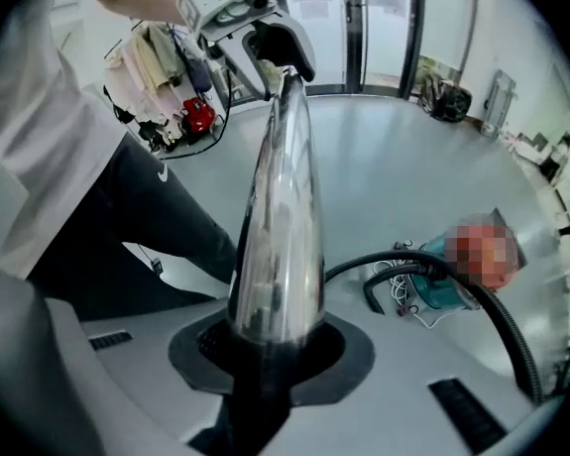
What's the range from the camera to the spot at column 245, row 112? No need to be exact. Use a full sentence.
From the lens, the spot at column 245, row 112 is about 172 centimeters away.
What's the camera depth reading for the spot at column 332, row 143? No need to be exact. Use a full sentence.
The z-distance from the camera to the spot at column 332, row 143 is 115 centimeters.
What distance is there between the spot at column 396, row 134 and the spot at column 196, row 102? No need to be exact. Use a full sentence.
The real-world distance between the spot at column 396, row 134 and the spot at column 196, row 102 is approximately 207 centimeters.
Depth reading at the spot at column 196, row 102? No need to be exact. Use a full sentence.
The spot at column 196, row 102 sits 115 centimeters from the camera.
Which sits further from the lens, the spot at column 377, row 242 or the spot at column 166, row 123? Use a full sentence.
Of the spot at column 166, row 123 and the spot at column 377, row 242, the more remote from the camera is the spot at column 166, row 123.
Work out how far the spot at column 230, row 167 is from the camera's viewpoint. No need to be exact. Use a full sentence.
The estimated depth of the spot at column 230, row 167 from the camera is 120 centimeters.
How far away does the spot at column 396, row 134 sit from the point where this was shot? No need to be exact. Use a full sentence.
From where the picture was taken, the spot at column 396, row 134 is about 112 centimeters away.
